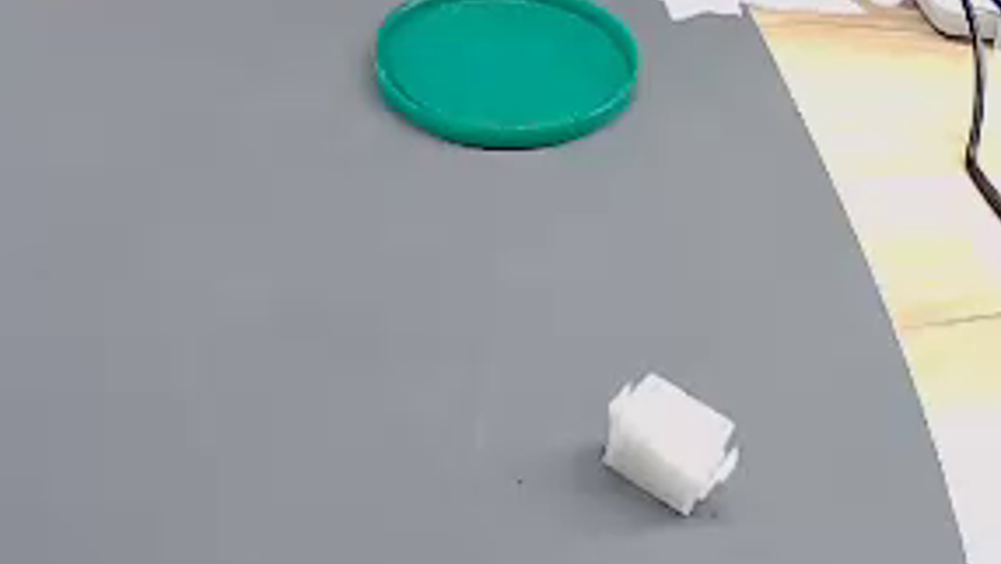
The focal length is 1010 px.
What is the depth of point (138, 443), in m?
0.217
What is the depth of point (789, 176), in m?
0.291
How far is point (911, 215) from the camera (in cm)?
27.9
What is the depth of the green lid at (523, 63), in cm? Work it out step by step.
True size ≈ 8.6 cm
Edges: (376, 63), (638, 63)
Apparent size = 638 − 376 = 262 px
Depth = focal length × true size ÷ apparent size = 1010 × 8.6 ÷ 262 = 33.2 cm
